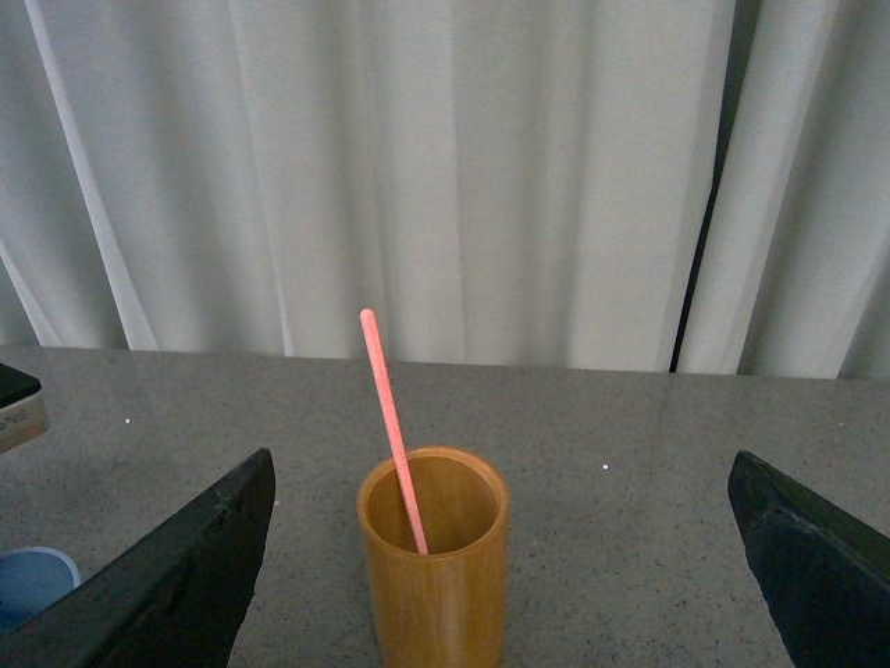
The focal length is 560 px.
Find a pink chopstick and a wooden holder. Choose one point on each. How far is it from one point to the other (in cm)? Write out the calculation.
Pink chopstick: pixel (392, 433), depth ≈ 30.6 cm
Wooden holder: pixel (434, 592), depth ≈ 26.6 cm
Difference across the image ≈ 7.4 cm
Depth difference = 30.6 - 26.6 = 4.0 cm
Total distance = √(difference across the image² + depth difference²) = √(7.4² + 4.0²) = 8.4 cm
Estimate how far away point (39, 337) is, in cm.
68.3
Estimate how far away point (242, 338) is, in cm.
69.6
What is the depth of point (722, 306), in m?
0.575
